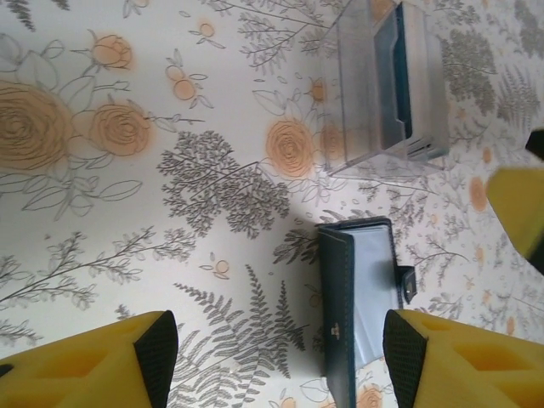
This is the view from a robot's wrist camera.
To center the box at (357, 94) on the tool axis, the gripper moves 5.7 cm to the right and 3.9 cm up.
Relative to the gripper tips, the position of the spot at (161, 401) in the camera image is lower.
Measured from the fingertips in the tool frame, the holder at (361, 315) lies 6.3 cm to the right, 11.1 cm down and 11.7 cm forward.
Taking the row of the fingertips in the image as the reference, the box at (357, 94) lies above it.
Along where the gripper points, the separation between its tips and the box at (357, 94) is 17.9 cm.
